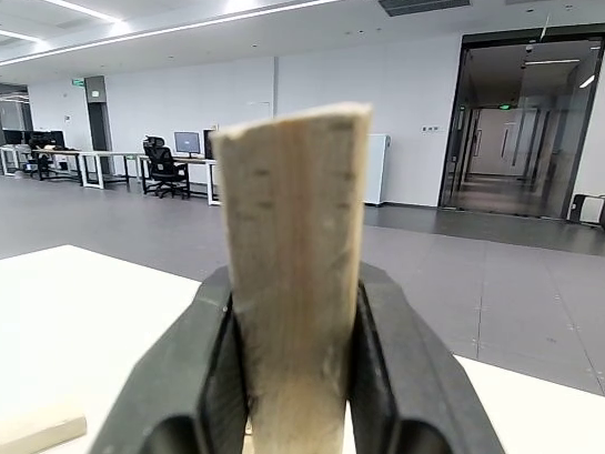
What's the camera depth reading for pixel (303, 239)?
6.1 cm
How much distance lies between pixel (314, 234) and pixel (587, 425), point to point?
39.6 cm
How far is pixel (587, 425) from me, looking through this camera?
29.8 cm
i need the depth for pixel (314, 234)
6.1 cm
